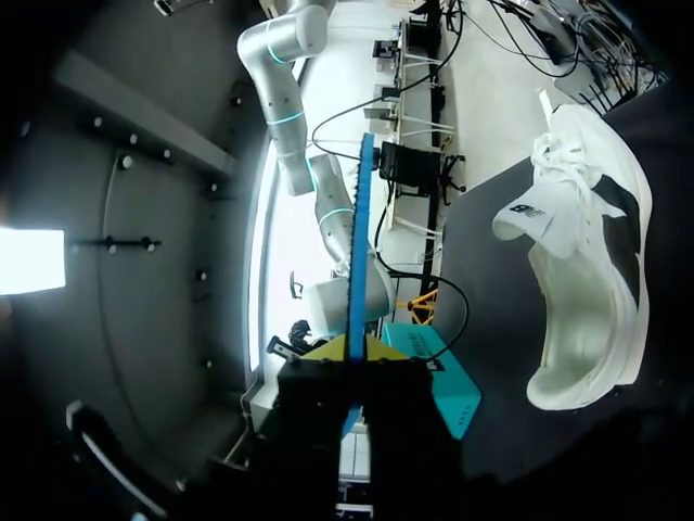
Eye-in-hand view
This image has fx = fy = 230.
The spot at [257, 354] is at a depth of 3.2 metres.
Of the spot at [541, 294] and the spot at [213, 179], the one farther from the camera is the spot at [213, 179].
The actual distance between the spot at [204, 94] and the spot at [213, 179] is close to 1.3 metres.
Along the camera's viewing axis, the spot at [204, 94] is 2.1 metres out.
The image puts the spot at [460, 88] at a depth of 2.0 metres.
